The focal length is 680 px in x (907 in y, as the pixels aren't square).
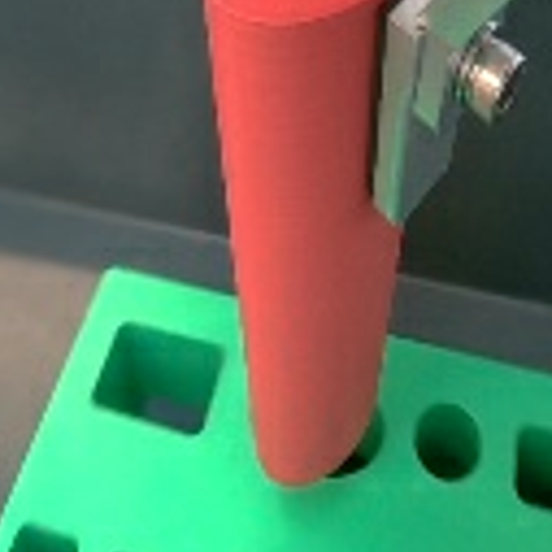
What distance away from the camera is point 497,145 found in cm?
32.5

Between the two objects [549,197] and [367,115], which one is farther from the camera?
[549,197]

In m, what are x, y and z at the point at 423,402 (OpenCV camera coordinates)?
(0.062, 0.039, 0.282)

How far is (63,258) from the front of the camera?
40.3 centimetres

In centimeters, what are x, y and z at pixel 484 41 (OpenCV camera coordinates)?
(3.2, -2.7, 10.4)

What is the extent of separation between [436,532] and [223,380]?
10.0 centimetres

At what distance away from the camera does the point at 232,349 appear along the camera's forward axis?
11.91 inches

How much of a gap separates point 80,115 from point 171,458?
0.180 metres

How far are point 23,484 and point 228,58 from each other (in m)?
0.213

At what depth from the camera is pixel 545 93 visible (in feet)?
1.004

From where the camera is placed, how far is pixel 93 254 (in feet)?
1.322

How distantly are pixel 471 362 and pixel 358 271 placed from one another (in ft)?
0.502

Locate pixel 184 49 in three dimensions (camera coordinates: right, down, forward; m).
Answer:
(-0.048, -0.089, 0.353)

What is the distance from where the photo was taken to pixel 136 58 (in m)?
0.363

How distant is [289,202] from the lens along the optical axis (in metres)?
0.132

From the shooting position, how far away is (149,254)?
39.9cm

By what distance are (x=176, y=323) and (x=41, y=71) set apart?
0.502 ft

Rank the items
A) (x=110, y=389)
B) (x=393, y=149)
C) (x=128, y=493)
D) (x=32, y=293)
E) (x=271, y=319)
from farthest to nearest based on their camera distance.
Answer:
(x=32, y=293), (x=110, y=389), (x=128, y=493), (x=271, y=319), (x=393, y=149)

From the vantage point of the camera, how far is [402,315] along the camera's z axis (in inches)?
14.29

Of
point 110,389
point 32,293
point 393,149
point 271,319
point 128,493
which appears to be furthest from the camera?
point 32,293

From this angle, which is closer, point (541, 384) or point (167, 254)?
point (541, 384)

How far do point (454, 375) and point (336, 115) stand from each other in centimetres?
18.8

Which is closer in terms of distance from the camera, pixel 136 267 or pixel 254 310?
pixel 254 310
